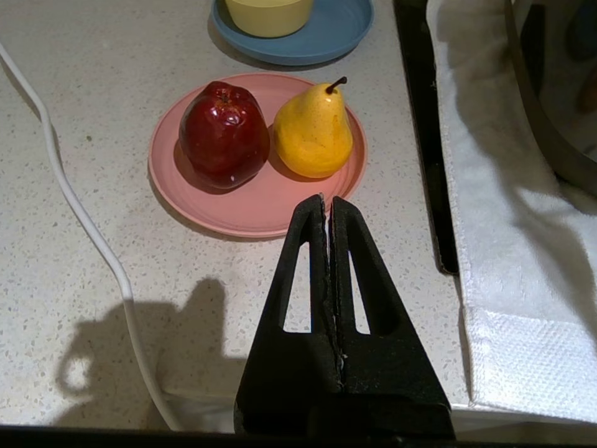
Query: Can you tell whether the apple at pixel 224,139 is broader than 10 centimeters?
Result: No
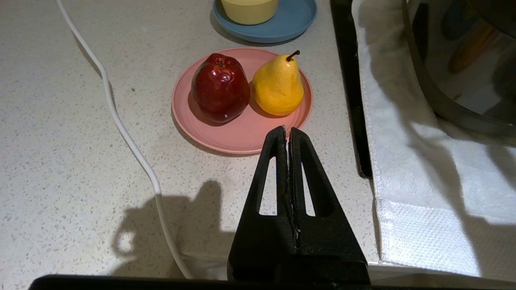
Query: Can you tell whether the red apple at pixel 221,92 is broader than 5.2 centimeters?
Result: Yes
